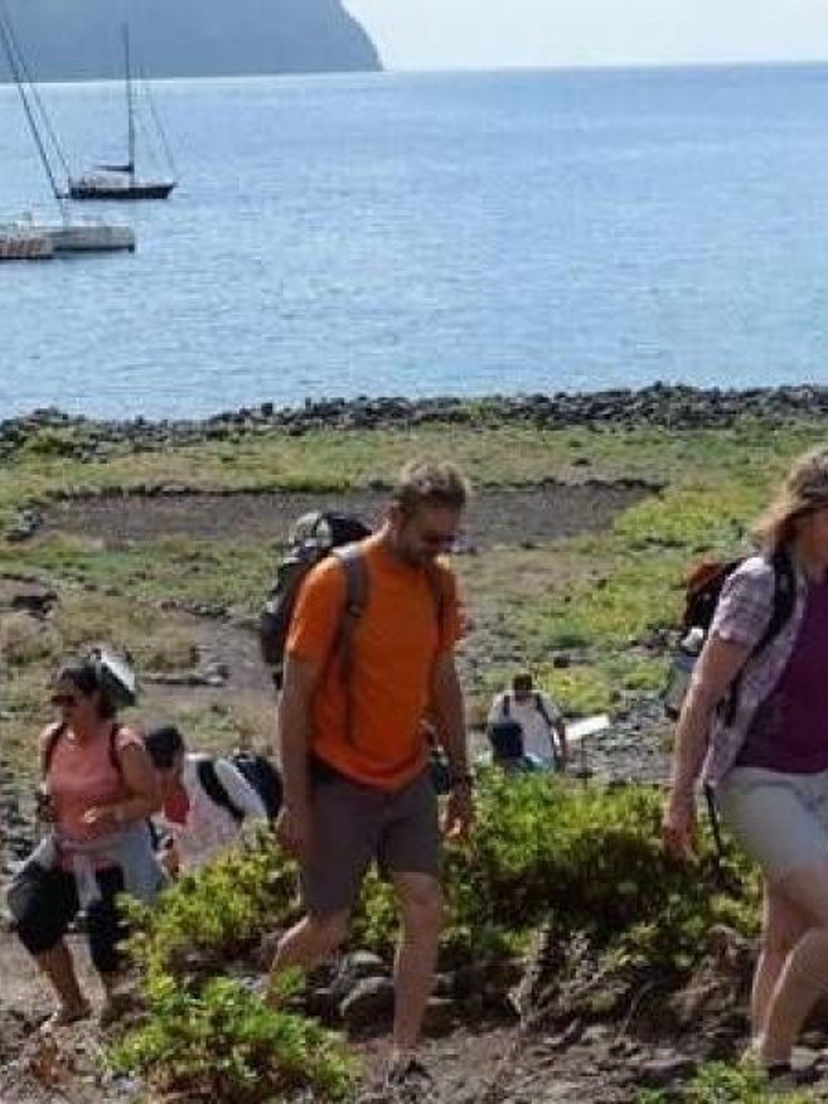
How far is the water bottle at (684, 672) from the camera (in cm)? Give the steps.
Endpoints: (694, 626), (667, 715)
Actual span ~ 38.1 cm
Span in the image = sqrt((694 - 667)**2 + (715 - 626)**2) = 93 px
Focal length ~ 2640 px
Distance = focal length * actual span / span in the image = 2640 * 38.1 / 93 = 1081.5 cm
